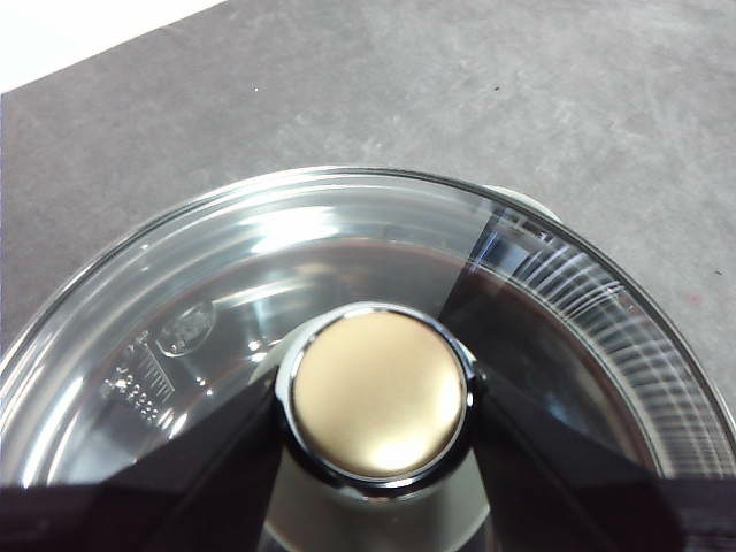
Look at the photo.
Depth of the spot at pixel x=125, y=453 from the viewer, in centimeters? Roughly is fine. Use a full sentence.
The spot at pixel x=125, y=453 has a depth from the camera of 17 centimeters.
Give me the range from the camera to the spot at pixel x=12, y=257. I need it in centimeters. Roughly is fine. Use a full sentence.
Looking through the camera, the spot at pixel x=12, y=257 is about 36 centimeters away.
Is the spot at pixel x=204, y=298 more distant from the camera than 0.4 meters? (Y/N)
N
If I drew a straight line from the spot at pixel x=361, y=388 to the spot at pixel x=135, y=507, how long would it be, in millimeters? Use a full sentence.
The direct distance between the spot at pixel x=361, y=388 and the spot at pixel x=135, y=507 works out to 51 millimeters.
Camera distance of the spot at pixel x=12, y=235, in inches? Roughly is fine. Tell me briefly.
The spot at pixel x=12, y=235 sits 15 inches from the camera.
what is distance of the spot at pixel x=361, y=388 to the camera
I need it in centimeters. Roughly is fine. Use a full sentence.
The camera is separated from the spot at pixel x=361, y=388 by 11 centimeters.
